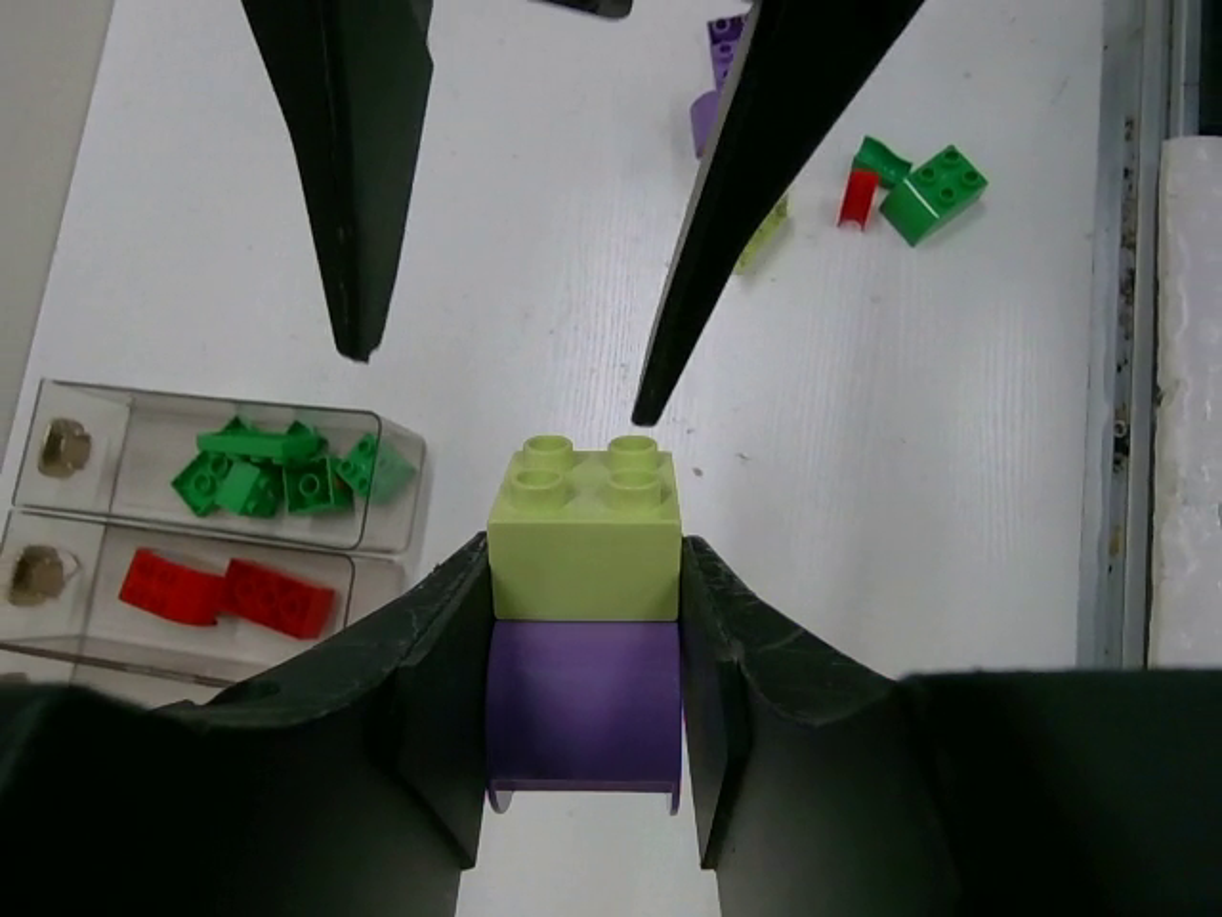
Operator: A horizontal line sweeps down the photo from the top edge. Which of the thin green lego near <940, 190> or the purple lego near <583, 715> does it touch first?
Robot: the thin green lego
Operator: Going sideways from the left border of the picture to the yellow-green lego near <583, 524>, would the path cross the thin green lego near <940, 190>'s horizontal position?
Robot: no
Operator: To bring the camera into contact with one of the thin green lego near <940, 190> or the purple lego near <583, 715>, which needs more travel?
Robot: the thin green lego
Operator: Reading the image from its top edge downward, does the thin green lego near <940, 190> come before the yellow-green lego near <583, 524>?
Robot: yes
Operator: A person stands opposite the camera, facing it. Is 'reach left from the thin green lego near <940, 190>' the right advice for getting the yellow-green lego near <583, 524>?
Robot: no
Operator: With y measured downward from the top of the image, whose center has the higher y number, the yellow-green lego near <583, 524> or the purple lego near <583, 715>?
Robot: the purple lego
